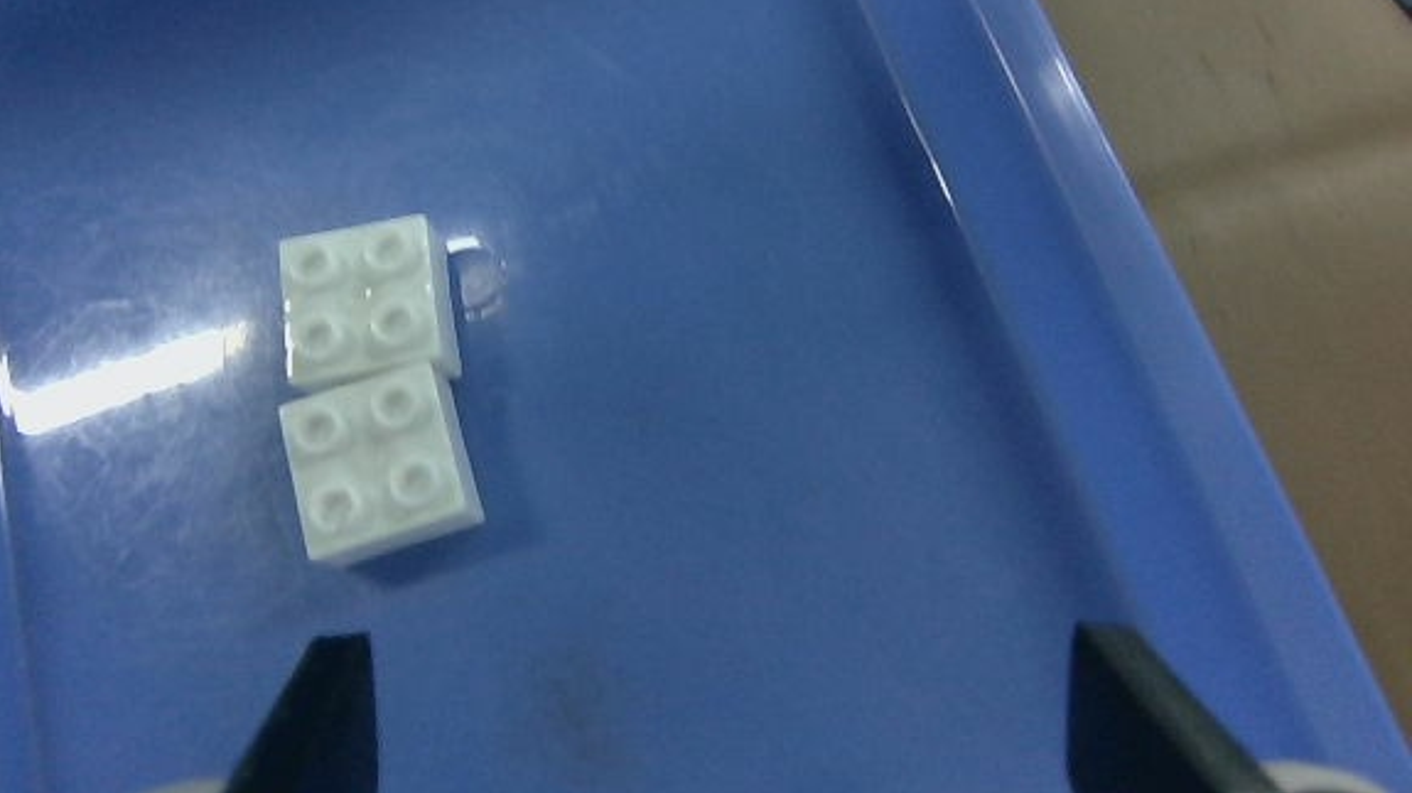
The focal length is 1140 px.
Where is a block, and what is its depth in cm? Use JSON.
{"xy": [376, 460], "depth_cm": 22.6}
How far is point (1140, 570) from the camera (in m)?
0.223
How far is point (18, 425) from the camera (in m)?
0.254
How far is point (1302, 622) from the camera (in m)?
0.197
